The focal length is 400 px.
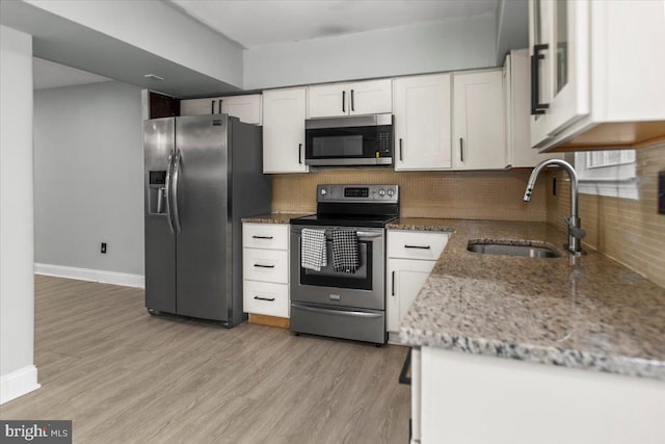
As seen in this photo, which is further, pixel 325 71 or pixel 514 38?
pixel 325 71

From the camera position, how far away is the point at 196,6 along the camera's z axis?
2822 mm

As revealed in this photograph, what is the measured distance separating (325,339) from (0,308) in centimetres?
205

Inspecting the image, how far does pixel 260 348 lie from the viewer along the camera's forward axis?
2936 millimetres

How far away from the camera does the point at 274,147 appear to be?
144 inches

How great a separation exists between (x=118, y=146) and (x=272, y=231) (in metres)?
2.65

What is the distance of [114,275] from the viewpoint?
15.9 feet

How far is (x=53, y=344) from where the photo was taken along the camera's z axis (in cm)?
298

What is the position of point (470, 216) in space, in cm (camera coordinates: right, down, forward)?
(114, -4, 333)

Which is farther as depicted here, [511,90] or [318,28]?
[318,28]

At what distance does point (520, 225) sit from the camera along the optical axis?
2936 mm

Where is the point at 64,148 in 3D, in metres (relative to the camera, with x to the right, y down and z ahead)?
(-3.42, -0.94, 5.13)

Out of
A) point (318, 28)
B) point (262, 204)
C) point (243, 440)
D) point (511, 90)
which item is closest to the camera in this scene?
point (243, 440)

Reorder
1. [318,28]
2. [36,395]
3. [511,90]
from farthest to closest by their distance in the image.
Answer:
[318,28] > [511,90] > [36,395]

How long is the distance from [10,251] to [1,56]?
106 centimetres

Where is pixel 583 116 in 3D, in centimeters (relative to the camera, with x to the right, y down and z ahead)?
(46, -19, 74)

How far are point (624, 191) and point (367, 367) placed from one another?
182 cm

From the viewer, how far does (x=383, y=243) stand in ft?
9.73

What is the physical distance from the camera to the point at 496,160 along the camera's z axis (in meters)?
2.99

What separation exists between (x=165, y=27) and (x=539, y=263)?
2820 millimetres

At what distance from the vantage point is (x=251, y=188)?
361cm

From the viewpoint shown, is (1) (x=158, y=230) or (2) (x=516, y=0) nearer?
(2) (x=516, y=0)

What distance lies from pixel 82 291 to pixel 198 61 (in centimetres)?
301
